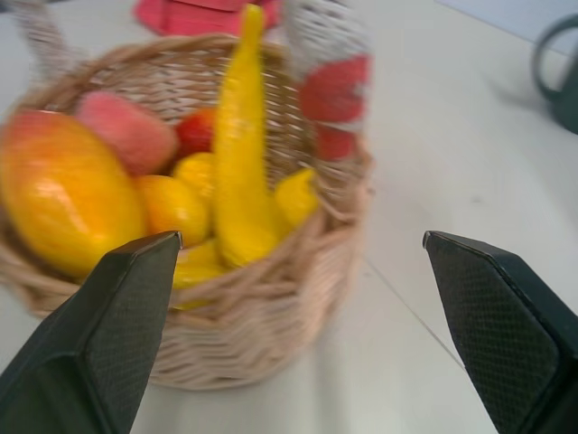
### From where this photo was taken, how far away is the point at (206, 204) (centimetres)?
It's roughly 21.6 cm from the lens.

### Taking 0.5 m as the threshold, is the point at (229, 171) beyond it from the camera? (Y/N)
N.

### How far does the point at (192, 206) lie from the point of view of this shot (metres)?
I'd say 0.207 m.

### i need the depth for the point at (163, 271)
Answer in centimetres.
The point at (163, 271) sits about 8.9 cm away.

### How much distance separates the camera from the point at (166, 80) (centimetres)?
23.9 cm from the camera.

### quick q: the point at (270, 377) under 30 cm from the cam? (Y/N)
Y.

